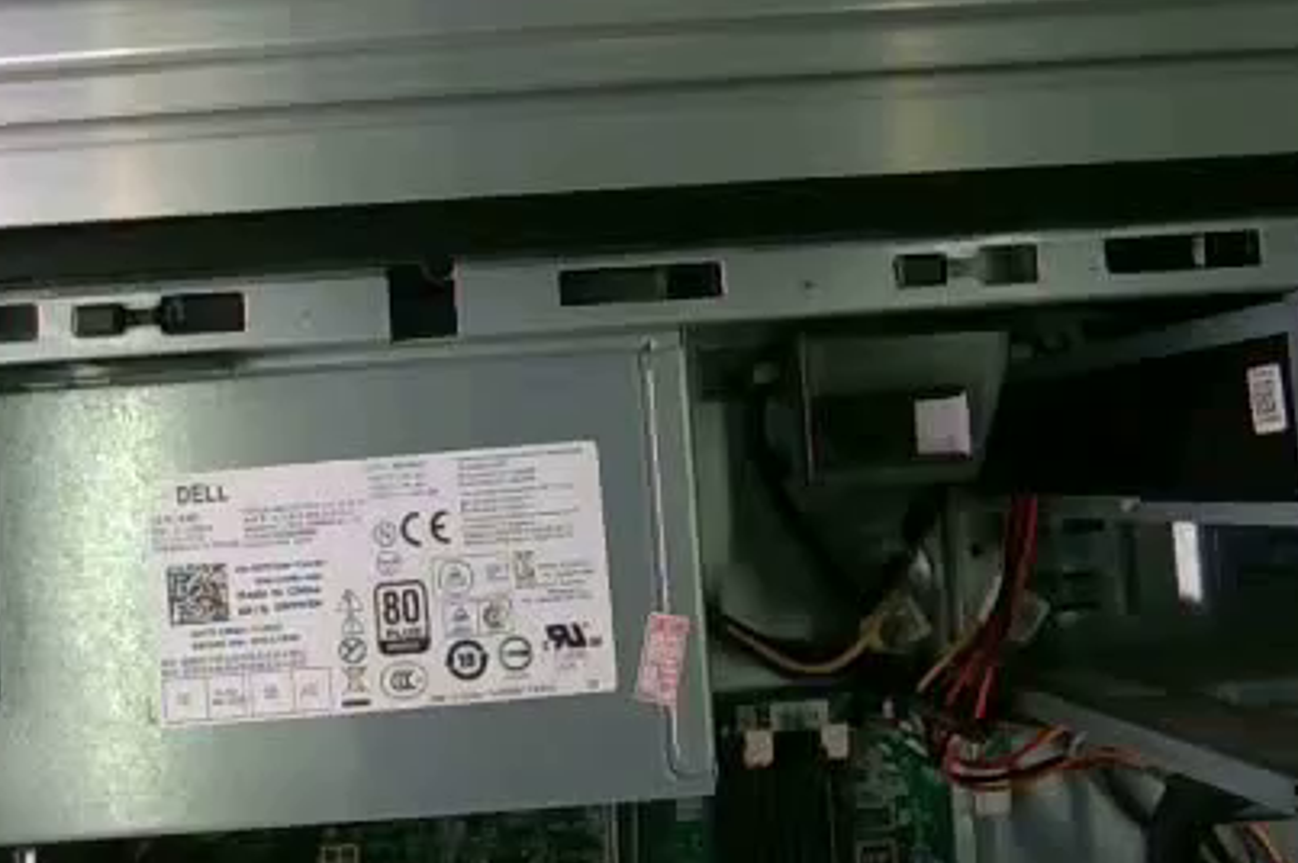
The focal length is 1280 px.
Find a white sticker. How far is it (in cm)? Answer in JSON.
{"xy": [381, 584], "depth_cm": 21.5}
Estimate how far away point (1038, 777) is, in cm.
34.4
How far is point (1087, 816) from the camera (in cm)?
37.0
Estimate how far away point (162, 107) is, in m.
0.380
